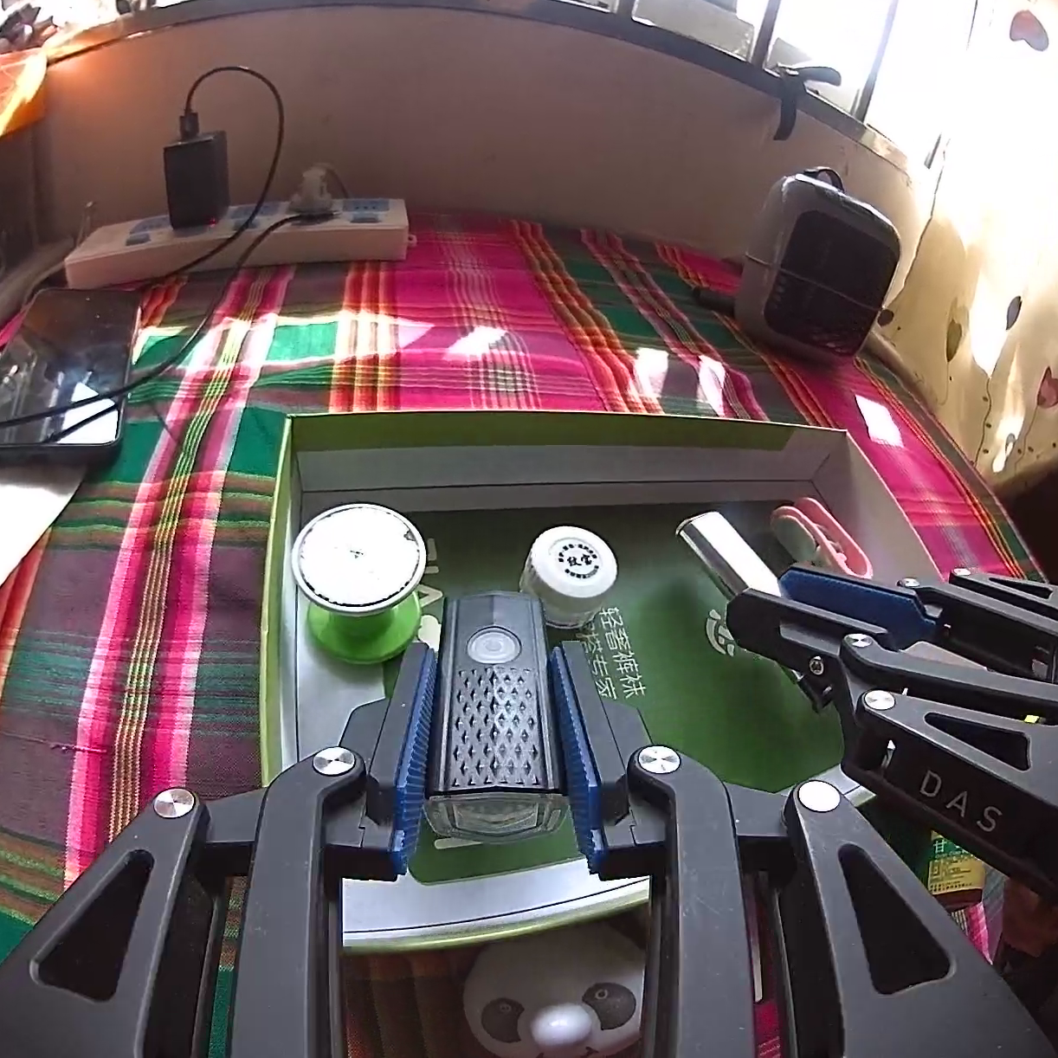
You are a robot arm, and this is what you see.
If a grayscale depth render shows close things white and distant things black, which would be blacker, the white cap at pixel [569, 571] or the power strip? -> the power strip
Is a small rightward camera yaw a good way to centre the green-and-white spool? -> no
In a mirror-image copy of this picture, where would the white cap at pixel [569, 571] be relative to the green-and-white spool: right or left? -> left
To pan the camera from the power strip toward the white cap at pixel [569, 571], which way should it not turn, right or left? -> left
With fake shallow focus locked on the nearest part of the scene, which of the power strip or the green-and-white spool would look crisper? -> the green-and-white spool
